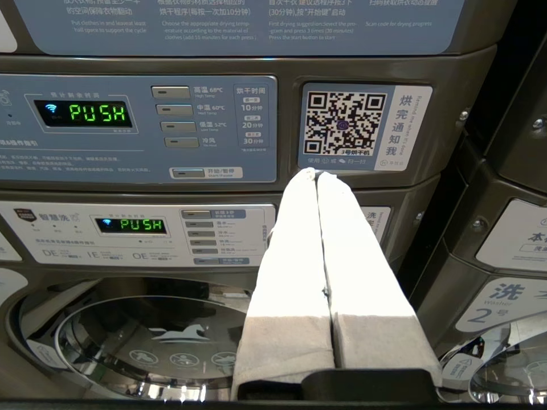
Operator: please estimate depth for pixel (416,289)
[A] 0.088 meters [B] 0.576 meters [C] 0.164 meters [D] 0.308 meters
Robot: B
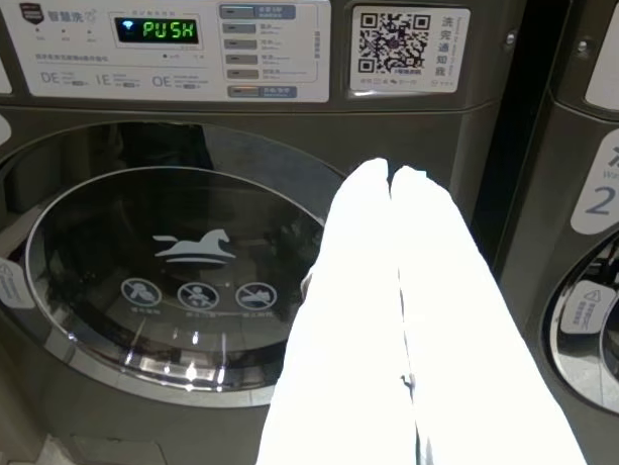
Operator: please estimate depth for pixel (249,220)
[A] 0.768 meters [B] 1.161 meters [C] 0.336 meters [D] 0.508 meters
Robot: A
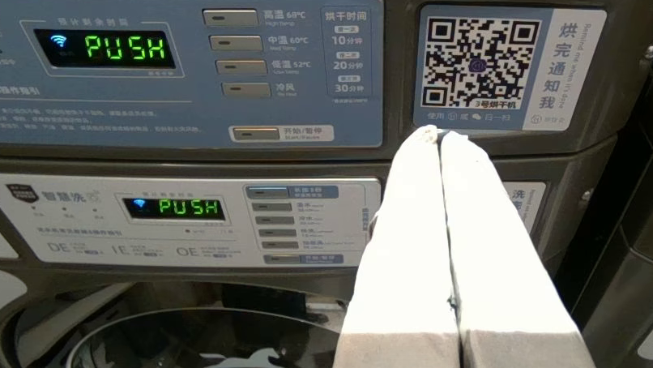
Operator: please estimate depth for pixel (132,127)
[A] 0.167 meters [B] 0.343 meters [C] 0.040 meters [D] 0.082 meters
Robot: B
